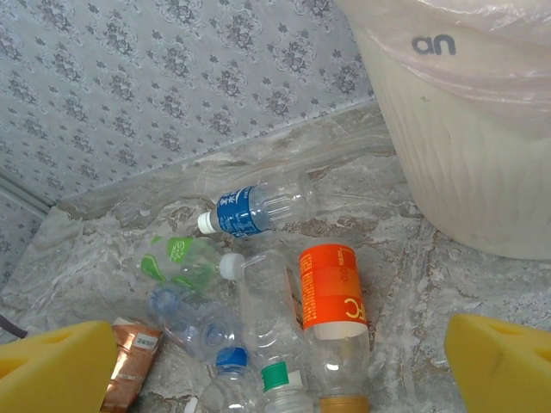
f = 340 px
Camera-wise, the spot at pixel (114, 213) or the pink bag located at (482, 52), which is closer? Tell me briefly. -> The pink bag located at (482, 52) is nearer.
How far is the spot at pixel (382, 342) located from the pink bag located at (482, 52), in centimetres? Tell me briefly. -> Around 25.6cm, point to point.
Estimate how far the spot at pixel (303, 345) lies from the spot at pixel (231, 52) in the physical scene. (in centimetres) Tell me briefly. -> Straight line: 41.7cm.
Of the two, the spot at pixel (80, 163) and the spot at pixel (524, 27), which is closest to the camera? Tell me briefly. -> Looks like the spot at pixel (524, 27).
